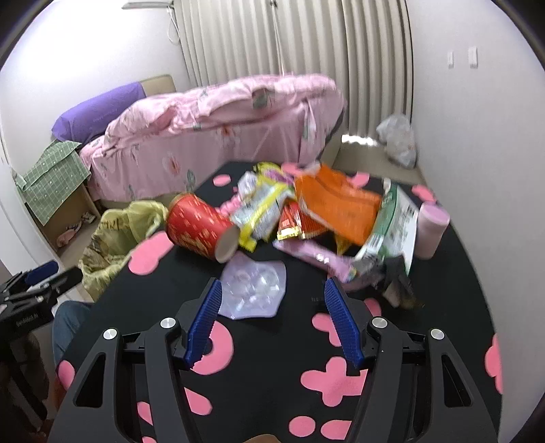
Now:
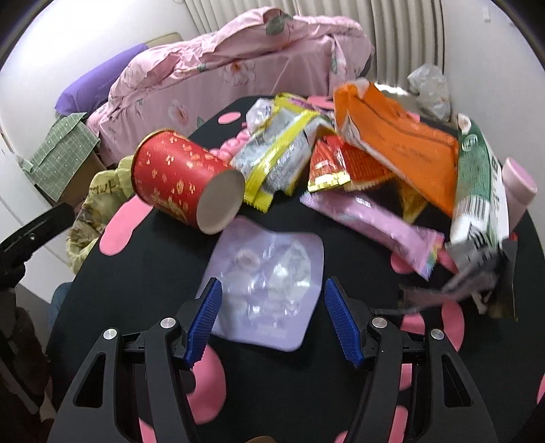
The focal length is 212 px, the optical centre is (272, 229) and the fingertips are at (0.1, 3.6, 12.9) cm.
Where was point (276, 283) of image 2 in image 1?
[259, 289]
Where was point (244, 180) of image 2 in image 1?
[240, 231]
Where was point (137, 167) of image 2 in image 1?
[172, 217]
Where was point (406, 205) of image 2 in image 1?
[339, 245]
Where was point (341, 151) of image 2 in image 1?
[299, 213]
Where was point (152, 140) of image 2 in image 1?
[182, 201]
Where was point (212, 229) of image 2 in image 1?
[222, 259]
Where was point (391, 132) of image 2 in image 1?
[332, 199]
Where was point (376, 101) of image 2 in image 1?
[326, 176]
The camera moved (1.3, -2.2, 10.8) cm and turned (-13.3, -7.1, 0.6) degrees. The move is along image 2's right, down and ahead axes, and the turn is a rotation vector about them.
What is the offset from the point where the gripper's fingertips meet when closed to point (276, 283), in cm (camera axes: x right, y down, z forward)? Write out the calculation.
Same point in image 1: (259, 289)
Lens distortion: small
With the camera's turn undone = (259, 289) rotated by (13.3, 7.1, -0.6) degrees = (286, 238)
Shift in y = 238 − 283 = -45 px
Pixels from centre = 238 − 229 = 9 px
Depth = (focal length × move down − pixels from centre × move ahead) / shift = (212 × (-2.2) − 9 × 10.8) / (-45) = (-466.4 − 97.2) / (-45) = -563.6 / (-45) = 12.5 cm
Right of the camera = (x − centre x) × depth / focal length = (276 − 272) × 12.5 / 212 = 0.2 cm
Down from the camera = (y − centre y) × depth / focal length = (283 − 229) × 12.5 / 212 = 3.2 cm
From the fingertips = (right, down, depth) − fingertips = (0.2, 3.2, 12.5) − (0.1, 3.6, 12.9) = (0.1, -0.4, -0.4) cm
Between the fingers? yes
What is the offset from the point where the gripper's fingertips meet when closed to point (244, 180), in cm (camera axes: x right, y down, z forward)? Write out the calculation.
Same point in image 1: (240, 231)
Lens distortion: small
With the camera's turn undone = (240, 231) rotated by (13.3, 7.1, -0.6) degrees = (266, 181)
Shift in x = 266 − 244 = 22 px
Pixels from centre = 266 − 272 = -6 px
Depth = (focal length × move right − pixels from centre × move ahead) / shift = (212 × 1.3 − (-6) × 10.8) / 22 = (275.6 − (-64.8)) / 22 = 340.4 / 22 = 15.5 cm
Right of the camera = (x − centre x) × depth / focal length = (244 − 272) × 15.5 / 212 = -2.0 cm
Down from the camera = (y − centre y) × depth / focal length = (180 − 229) × 15.5 / 212 = -3.6 cm
From the fingertips = (right, down, depth) − fingertips = (-2.0, -3.6, 15.5) − (0.1, 3.6, 12.9) = (-2.1, -7.2, 2.6) cm
Between the fingers? no
